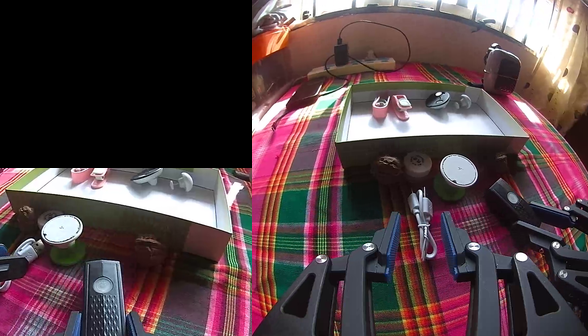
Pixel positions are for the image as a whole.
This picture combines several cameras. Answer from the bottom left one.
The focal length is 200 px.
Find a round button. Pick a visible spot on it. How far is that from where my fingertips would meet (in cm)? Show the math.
Where the fingertips would meet: pixel (103, 322), depth ≈ 12.9 cm
Round button: pixel (103, 285), depth ≈ 12.5 cm
Forward = object depth − fingertip depth = 12.5 − 12.9 = -0.4 cm
Right of the fingertips ≈ 0.0 cm
Down from the fingertips ≈ -2.6 cm
Total distance = √(forward² + right² + down²) = √((-0.4)² + 0.0² + (-2.6)²) = 2.6 cm
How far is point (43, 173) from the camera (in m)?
0.255
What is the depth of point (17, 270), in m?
0.147
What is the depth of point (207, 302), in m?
0.139
